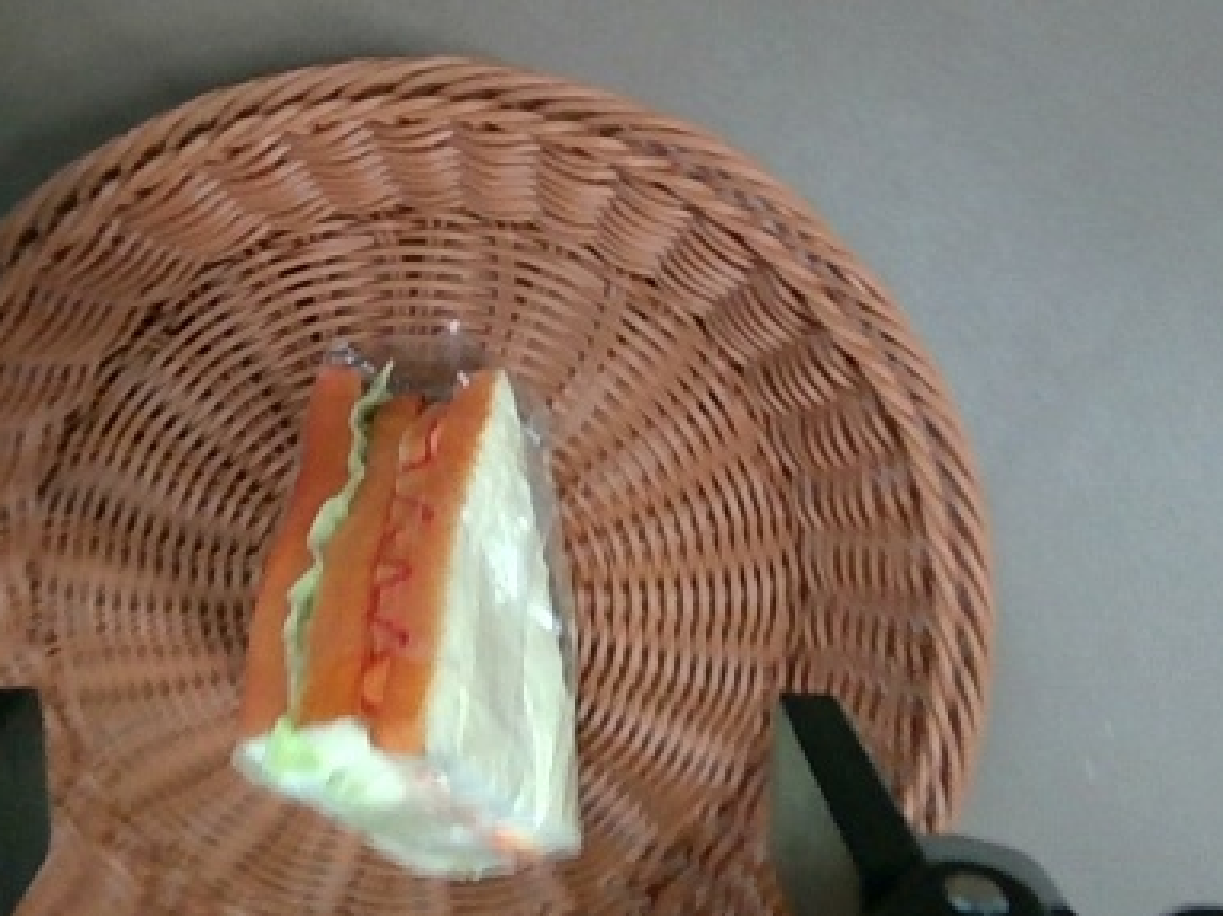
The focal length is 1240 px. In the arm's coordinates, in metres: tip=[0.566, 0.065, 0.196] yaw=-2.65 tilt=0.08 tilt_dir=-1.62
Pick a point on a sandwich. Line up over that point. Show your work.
Sandwich: at (407, 697)
Going straight down, the gripper lands at: (432, 502)
Offset right in the image ≈ -0.005 m
Offset up in the image ≈ -0.026 m
Image right, in the arm's axes = (cos(yaw), sin(yaw)) = (cos(-2.65), sin(-2.65)) = (-0.882, -0.472)
Image up, in the arm's axes = (-sin(yaw), cos(yaw)) = (0.472, -0.882)
Move = offset right * image right + offset up * image up = -0.005 * (-0.882, -0.472) + (-0.026) * (0.472, -0.882) = (-0.008, 0.025) m
Target = tip + move = (0.566, 0.065) + (-0.008, 0.025) = (0.558, 0.090) m
Length of the move = sqrt((-0.008)^2 + 0.025^2) = 0.026 m
Lined up already (within 0.02 m)? 0.026 >= 0.02, so no
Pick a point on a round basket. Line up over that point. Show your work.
Round basket: at (71, 461)
Going straight down, the gripper lands at: (432, 502)
Offset right in the image ≈ -0.101 m
Offset up in the image ≈ -0.004 m
Image right, in the arm's axes = (cos(yaw), sin(yaw)) = (cos(-2.65), sin(-2.65)) = (-0.882, -0.472)
Image up, in the arm's axes = (-sin(yaw), cos(yaw)) = (0.472, -0.882)
Move = offset right * image right + offset up * image up = -0.101 * (-0.882, -0.472) + (-0.004) * (0.472, -0.882) = (0.087, 0.051) m
Target = tip + move = (0.566, 0.065) + (0.087, 0.051) = (0.653, 0.116) m
Length of the move = sqrt(0.087^2 + 0.051^2) = 0.101 m
Lined up already (within 0.02 m)? 0.101 >= 0.02, so no
